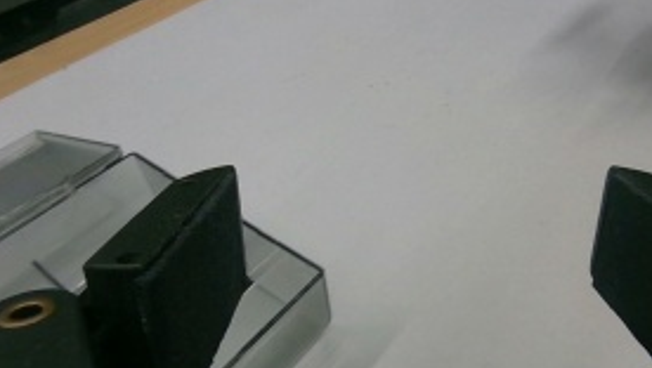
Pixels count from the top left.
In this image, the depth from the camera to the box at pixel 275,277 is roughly 8.7 inches.
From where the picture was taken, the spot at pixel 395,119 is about 13.1 inches away.
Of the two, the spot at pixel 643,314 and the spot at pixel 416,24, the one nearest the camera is the spot at pixel 643,314.
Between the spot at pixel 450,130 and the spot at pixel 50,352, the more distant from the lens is the spot at pixel 450,130.
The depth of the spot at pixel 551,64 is 14.1 inches.
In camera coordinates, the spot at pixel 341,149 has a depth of 12.4 inches.
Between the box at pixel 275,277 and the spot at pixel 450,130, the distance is 6.1 inches.
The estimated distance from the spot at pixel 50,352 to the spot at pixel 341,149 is 10.1 inches.
